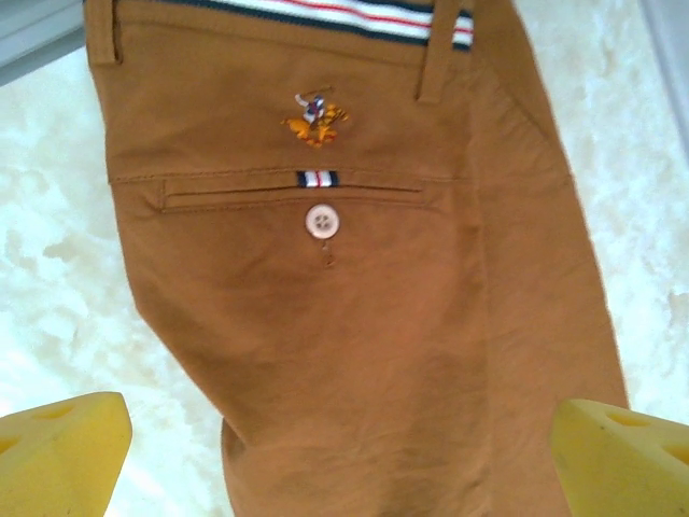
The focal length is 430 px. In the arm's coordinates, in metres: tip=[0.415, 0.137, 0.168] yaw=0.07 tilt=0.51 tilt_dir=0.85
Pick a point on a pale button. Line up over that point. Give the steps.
Pale button: pixel (322, 221)
Where the gripper would land: (260, 323)
Offset right in the picture ≈ 0.029 m
Offset up in the picture ≈ 0.043 m
Picture right, in the arm's axes = (cos(yaw), sin(yaw)) = (cos(0.07), sin(0.07)) = (0.998, 0.070)
Picture up, in the arm's axes = (-sin(yaw), cos(yaw)) = (-0.070, 0.998)
Move = offset right × picture right + offset up × picture up = 0.029 × (0.998, 0.070) + 0.043 × (-0.070, 0.998) = (0.026, 0.045) m
Goal = tip + move = (0.415, 0.137) + (0.026, 0.045) = (0.441, 0.182) m
Distance to move = √(0.026² + 0.045²) = 0.052 m
Lined up before moving (within 0.02 m)? 0.052 ≥ 0.02, so no
